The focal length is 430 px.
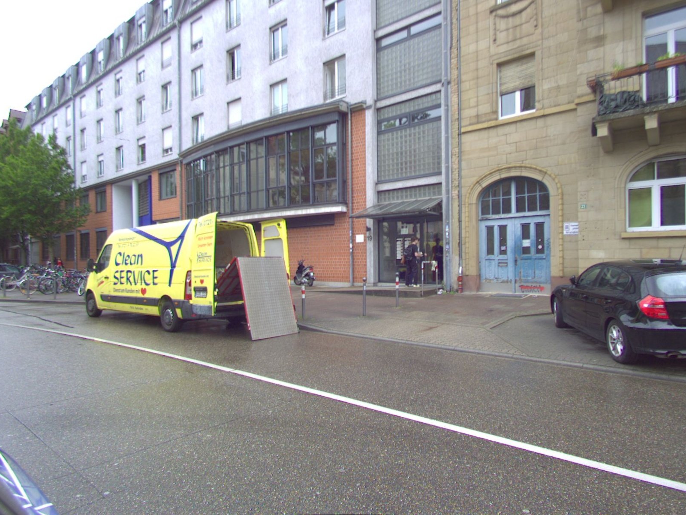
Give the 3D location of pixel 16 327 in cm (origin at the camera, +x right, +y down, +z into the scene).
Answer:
(-788, 163, 1044)

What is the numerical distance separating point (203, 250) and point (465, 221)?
9106 millimetres

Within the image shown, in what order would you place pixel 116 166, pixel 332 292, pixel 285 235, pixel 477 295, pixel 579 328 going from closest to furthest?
pixel 579 328
pixel 285 235
pixel 477 295
pixel 332 292
pixel 116 166

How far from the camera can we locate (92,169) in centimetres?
3575

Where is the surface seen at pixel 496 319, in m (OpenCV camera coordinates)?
(3.47, 1.37, 9.63)

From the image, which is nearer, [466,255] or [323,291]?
[466,255]

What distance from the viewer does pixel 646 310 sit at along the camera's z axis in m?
5.64

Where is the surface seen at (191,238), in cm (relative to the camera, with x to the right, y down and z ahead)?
(-320, -39, 912)

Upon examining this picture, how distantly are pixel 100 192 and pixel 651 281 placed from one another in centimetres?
3808

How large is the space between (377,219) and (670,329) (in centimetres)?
1200

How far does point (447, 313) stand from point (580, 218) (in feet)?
15.7

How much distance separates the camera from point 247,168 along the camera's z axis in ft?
67.8

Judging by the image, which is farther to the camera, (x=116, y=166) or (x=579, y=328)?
(x=116, y=166)

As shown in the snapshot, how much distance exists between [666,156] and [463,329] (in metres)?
7.25

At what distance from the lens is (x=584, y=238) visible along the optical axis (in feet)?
38.6

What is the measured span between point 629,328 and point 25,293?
22.1m

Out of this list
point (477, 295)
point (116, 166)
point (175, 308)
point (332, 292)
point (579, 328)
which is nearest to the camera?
point (579, 328)

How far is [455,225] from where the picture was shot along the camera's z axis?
1468cm

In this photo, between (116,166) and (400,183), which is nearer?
(400,183)

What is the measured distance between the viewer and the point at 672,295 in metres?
5.53

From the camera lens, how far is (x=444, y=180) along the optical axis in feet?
48.9

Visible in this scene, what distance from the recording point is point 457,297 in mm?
13681

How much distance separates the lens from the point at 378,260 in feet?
56.4
